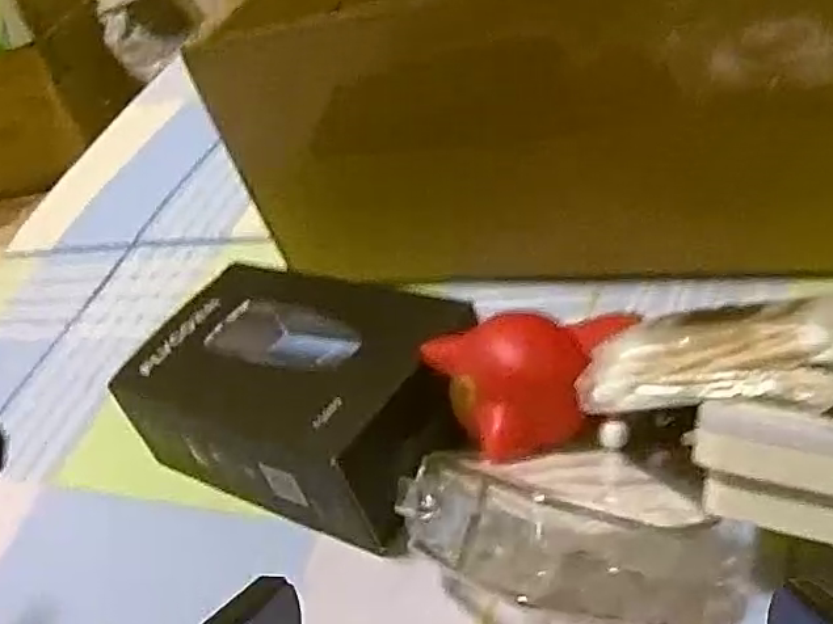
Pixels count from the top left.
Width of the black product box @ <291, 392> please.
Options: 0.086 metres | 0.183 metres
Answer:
0.086 metres
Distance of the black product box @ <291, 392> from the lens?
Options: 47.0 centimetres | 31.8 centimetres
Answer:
31.8 centimetres
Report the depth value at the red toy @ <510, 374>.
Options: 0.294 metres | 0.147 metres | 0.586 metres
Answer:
0.294 metres
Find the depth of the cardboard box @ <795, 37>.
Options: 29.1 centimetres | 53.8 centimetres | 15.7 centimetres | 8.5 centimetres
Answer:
29.1 centimetres
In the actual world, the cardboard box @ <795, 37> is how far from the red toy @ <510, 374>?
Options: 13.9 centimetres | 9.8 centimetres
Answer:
13.9 centimetres
